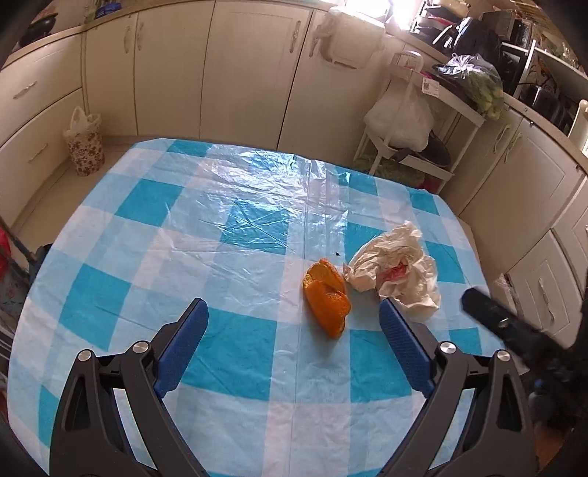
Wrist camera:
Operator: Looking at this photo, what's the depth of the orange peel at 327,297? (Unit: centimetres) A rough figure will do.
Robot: The depth is 14 cm.
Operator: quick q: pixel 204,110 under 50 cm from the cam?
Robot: No.
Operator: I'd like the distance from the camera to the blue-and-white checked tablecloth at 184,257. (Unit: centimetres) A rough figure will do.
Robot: About 16 cm.
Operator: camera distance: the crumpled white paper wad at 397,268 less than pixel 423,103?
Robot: Yes.
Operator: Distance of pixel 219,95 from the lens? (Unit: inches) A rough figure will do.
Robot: Somewhere near 30 in.
